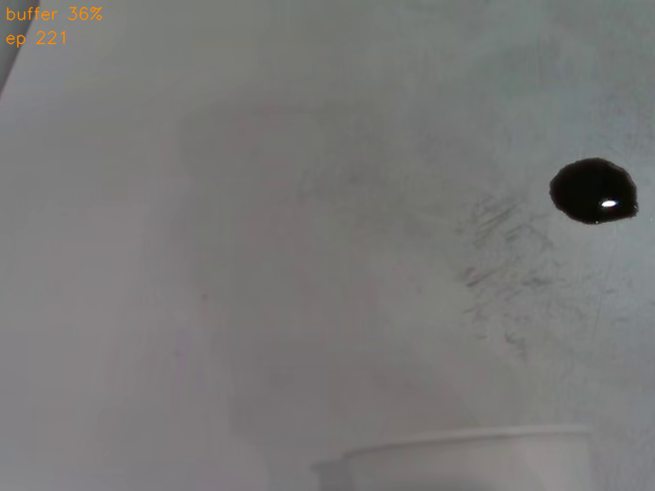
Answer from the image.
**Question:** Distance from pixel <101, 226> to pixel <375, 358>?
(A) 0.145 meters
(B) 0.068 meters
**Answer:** A

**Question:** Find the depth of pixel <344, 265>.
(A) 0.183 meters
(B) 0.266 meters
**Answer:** B

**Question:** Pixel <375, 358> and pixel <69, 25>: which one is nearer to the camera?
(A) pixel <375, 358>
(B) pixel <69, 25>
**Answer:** A

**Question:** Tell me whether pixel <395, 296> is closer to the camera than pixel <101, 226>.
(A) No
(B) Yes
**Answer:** B

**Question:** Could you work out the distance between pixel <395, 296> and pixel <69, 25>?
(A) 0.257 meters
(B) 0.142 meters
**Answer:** A

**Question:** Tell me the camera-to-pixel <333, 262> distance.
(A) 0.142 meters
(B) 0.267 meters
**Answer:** B

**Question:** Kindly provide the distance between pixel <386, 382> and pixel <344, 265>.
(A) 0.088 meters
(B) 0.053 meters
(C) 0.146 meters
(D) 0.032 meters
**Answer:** B

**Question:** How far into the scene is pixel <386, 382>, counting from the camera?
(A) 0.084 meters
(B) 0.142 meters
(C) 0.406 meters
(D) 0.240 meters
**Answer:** D

